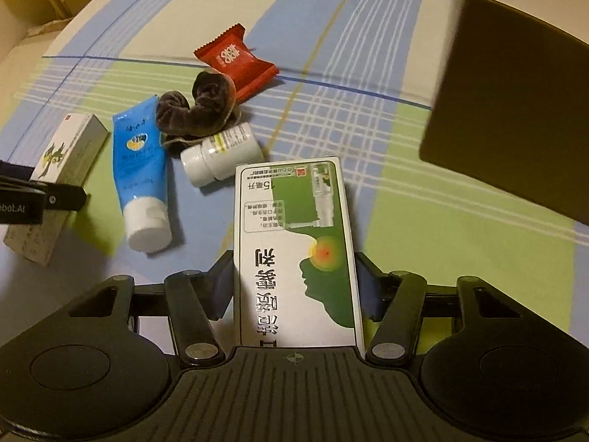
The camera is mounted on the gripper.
[request] If I flick the brown cardboard box at x=533, y=113 sideways toward whichever left-or-right border of the image is closest, does it go left or right?
[reply] right
[request] In a coordinate system for this image where y increases upward, would the small white bottle at x=213, y=159 get a higher y value than the red sachet at x=225, y=53?
[reply] no
